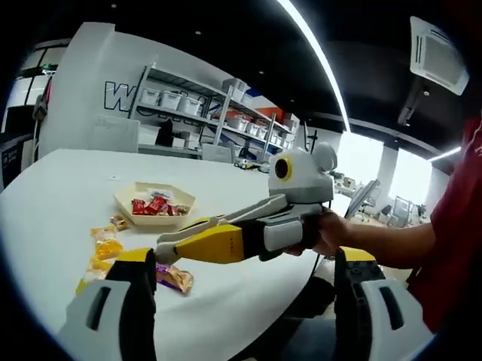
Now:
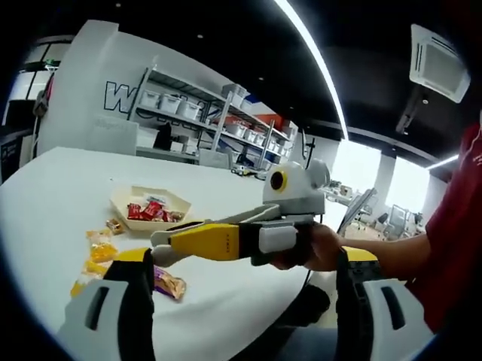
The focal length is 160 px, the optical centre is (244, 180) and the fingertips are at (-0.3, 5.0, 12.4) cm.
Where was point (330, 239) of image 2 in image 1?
[339, 225]
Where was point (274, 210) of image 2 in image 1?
[281, 199]
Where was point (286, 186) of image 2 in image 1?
[291, 173]
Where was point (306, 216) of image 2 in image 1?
[314, 206]
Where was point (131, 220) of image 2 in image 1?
[136, 215]
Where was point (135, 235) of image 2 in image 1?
[140, 229]
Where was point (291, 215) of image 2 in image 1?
[297, 204]
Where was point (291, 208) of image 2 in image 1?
[298, 197]
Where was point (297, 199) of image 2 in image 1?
[303, 188]
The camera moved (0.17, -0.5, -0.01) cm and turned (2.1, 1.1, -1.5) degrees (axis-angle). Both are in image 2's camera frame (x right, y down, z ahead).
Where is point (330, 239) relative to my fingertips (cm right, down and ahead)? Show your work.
Match in image 1: (339, 225)
Lens distortion: too large to triangulate
Depth ≈ 17.1 cm
Right of the camera ≈ 11.0 cm
Down from the camera ≈ 7.5 cm
Offset = (right, down, depth) - fingertips = (11.0, 7.5, 17.1) - (-0.3, 5.0, 12.4) = (11.3, 2.5, 4.7) cm
Between the fingers? no
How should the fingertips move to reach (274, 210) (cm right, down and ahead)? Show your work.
Match in image 1: (281, 199)
Lens distortion: small
With the camera's turn undone = (281, 199) rotated by (-2.1, -1.1, 1.5) degrees = (277, 206)
Disparity in y = 206 - 210 = -4 px, too small to triangulate
Depth ≈ 17.6 cm
Right of the camera = (x - centre x) · depth / focal length = (274 - 244) · 17.6 / 160 = 3.3 cm
Down from the camera = (y - centre y) · depth / focal length = (210 - 180) · 17.6 / 160 = 3.3 cm
Offset = (right, down, depth) - fingertips = (3.3, 3.3, 17.6) - (-0.3, 5.0, 12.4) = (3.6, -1.7, 5.2) cm
Between the fingers? no
